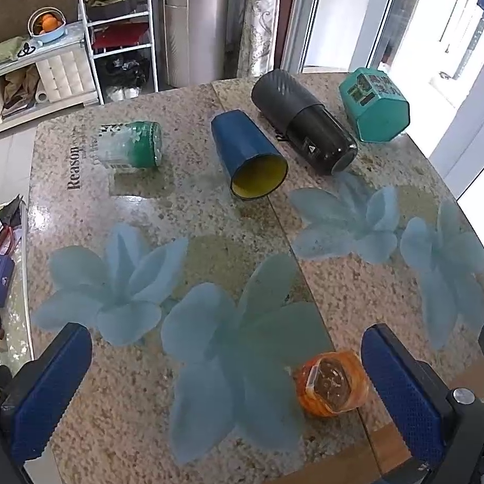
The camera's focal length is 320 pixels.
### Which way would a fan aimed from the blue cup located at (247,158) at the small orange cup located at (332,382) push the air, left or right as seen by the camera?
right

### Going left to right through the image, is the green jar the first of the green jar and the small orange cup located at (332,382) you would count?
yes

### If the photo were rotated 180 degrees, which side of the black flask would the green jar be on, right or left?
right

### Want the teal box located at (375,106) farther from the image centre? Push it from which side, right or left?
left

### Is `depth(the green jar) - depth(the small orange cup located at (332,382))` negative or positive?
positive

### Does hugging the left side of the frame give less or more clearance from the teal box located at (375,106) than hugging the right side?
more

